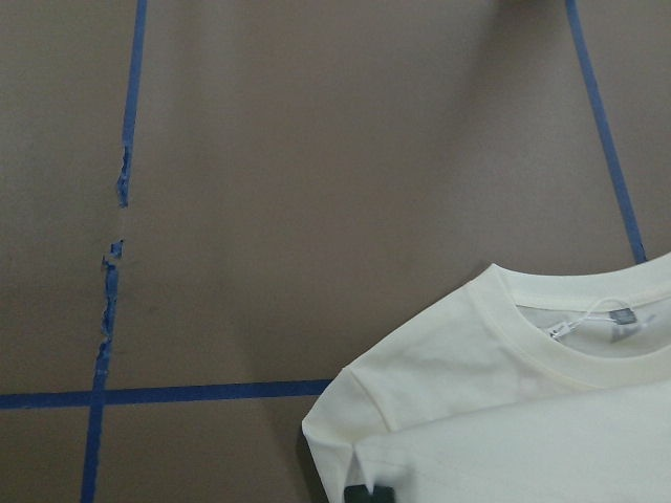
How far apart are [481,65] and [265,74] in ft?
0.54

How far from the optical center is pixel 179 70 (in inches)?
14.30

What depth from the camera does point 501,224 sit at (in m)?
0.33

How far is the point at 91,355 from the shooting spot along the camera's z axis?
296 millimetres

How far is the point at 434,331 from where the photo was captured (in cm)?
29.9

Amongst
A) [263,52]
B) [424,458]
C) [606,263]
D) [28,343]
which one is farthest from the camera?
[263,52]

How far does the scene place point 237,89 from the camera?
0.36m

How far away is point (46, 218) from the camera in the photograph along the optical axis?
0.32m

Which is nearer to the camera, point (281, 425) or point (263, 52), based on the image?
point (281, 425)

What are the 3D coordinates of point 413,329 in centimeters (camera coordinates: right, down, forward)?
(4.8, 4.6, 30.0)

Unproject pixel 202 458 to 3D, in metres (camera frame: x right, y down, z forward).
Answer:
(-0.077, 0.118, 0.282)

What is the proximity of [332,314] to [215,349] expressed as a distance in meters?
0.07

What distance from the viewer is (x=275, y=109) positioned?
35.3 cm

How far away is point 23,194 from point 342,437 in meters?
0.27

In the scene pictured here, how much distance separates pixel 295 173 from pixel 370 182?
0.05 m

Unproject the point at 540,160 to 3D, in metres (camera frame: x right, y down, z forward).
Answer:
(0.144, -0.066, 0.344)

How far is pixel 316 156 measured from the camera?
34.1cm

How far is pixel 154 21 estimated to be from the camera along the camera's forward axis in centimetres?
38.0

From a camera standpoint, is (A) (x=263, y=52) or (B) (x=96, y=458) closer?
(B) (x=96, y=458)

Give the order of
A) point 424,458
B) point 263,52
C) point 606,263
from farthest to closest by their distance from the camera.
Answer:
point 263,52, point 606,263, point 424,458

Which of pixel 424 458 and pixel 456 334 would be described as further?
pixel 456 334

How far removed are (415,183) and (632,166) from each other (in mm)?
155

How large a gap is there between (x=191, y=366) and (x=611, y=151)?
1.052ft
